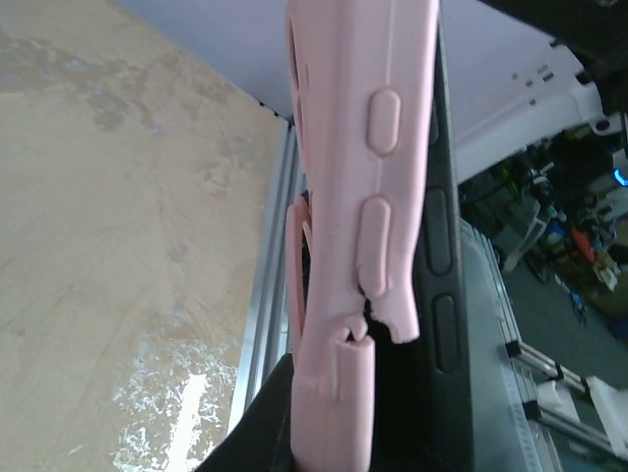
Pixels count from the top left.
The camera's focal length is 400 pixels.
Tell me: the pink case at (360, 142) or the surface at (605, 431), which is nearer the camera? Reply in plain English.

From the camera's viewpoint, the closer of the pink case at (360, 142) and the surface at (605, 431) is the pink case at (360, 142).

What's the distance from my viewpoint to the surface at (173, 77)? A rough figure will do. Reply in plain English.

The distance from the camera to the surface at (173, 77) comes out to 52 centimetres.

distance the surface at (173, 77) and the pink case at (360, 142)
A rough figure will do. Reply in plain English.

Measured in 3D, the distance from the surface at (173, 77) to the pink case at (360, 142) is 55 centimetres.

camera-to-surface at (620, 260) minus camera-to-surface at (194, 59)? A rough figure will do. Reply in plain English.

In this image, the surface at (620, 260) is behind the surface at (194, 59) by roughly 311 centimetres.

I need to know which of the surface at (579, 246) and the surface at (484, 53) is farther from the camera. Reply in plain English.

Out of the surface at (579, 246) and the surface at (484, 53), the one further from the camera is the surface at (579, 246).

